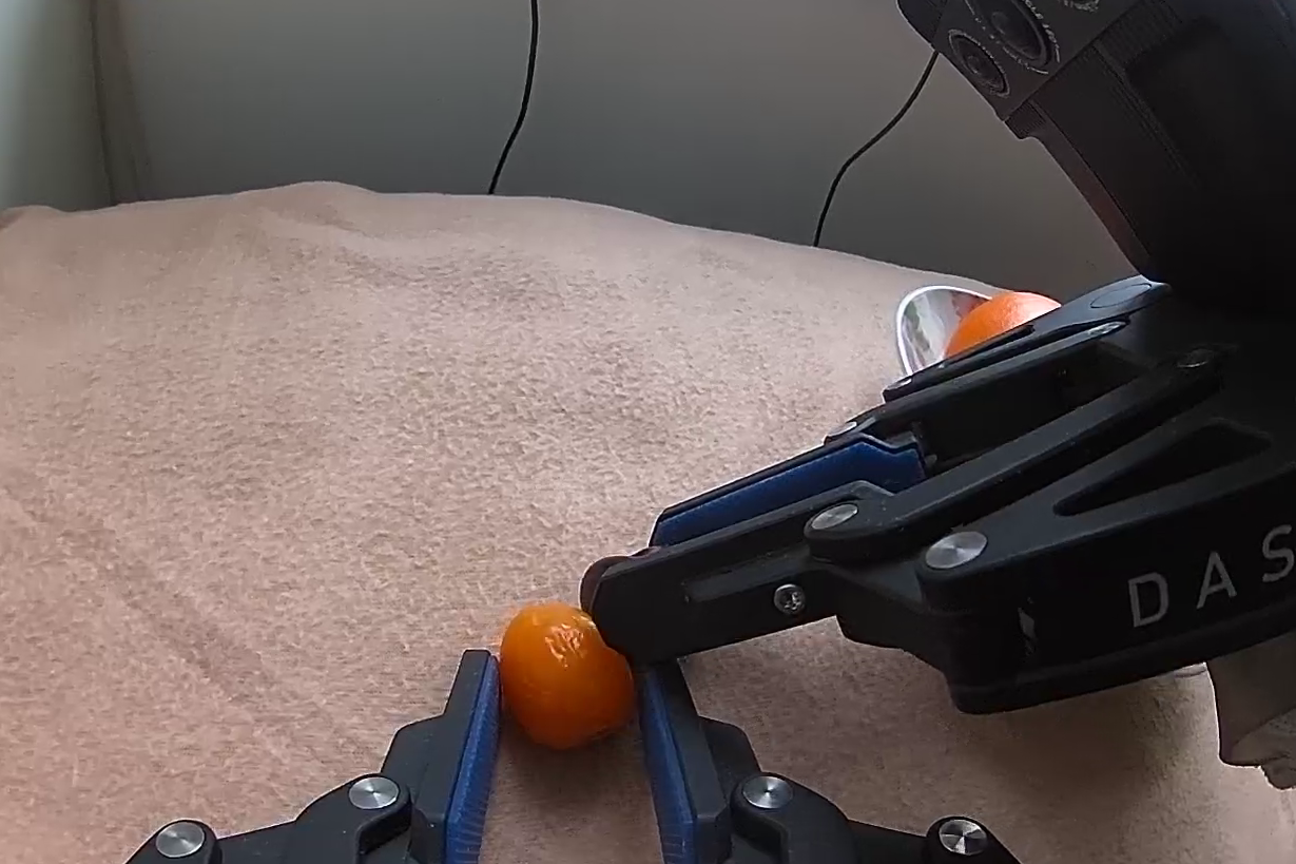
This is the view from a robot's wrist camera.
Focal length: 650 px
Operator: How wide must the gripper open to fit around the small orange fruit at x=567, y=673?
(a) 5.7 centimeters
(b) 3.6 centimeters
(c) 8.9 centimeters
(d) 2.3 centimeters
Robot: d
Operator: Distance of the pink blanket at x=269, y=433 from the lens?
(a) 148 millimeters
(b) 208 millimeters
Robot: a
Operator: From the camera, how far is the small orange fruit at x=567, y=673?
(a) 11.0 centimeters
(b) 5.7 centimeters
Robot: a
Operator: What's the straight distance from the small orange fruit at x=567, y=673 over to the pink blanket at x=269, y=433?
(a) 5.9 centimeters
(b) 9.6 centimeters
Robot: b
